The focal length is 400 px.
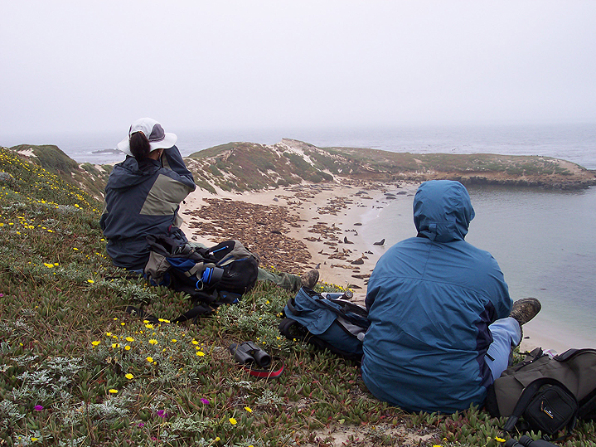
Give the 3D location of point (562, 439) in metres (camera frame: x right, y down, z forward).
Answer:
(1.80, 1.46, 2.72)

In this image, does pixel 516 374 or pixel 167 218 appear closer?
pixel 516 374

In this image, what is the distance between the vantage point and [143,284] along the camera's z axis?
15.4ft

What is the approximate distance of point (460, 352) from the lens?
9.33 ft

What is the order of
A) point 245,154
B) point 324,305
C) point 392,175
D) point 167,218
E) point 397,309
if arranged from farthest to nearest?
point 392,175, point 245,154, point 167,218, point 324,305, point 397,309

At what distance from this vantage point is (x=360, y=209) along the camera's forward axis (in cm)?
3243

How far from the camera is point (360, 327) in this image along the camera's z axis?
146 inches

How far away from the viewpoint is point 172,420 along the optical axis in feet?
8.49

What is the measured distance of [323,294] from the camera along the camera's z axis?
441cm

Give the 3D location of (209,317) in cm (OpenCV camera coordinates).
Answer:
(-96, 101, 434)

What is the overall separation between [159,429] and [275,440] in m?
0.72

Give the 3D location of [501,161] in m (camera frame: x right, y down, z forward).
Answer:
(30.26, -9.23, 59.47)

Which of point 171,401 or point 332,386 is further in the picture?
point 332,386

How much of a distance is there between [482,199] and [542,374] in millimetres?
44542

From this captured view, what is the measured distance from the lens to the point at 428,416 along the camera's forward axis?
9.55ft

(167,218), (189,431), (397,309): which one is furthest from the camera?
(167,218)

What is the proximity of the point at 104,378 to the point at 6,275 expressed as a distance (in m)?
2.20

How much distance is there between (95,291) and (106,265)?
0.87 meters

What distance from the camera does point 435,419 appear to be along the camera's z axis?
2.93 meters

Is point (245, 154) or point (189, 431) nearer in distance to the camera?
point (189, 431)

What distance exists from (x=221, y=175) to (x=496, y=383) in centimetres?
3320

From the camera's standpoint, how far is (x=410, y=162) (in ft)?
193

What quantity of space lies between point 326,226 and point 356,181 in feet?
85.2
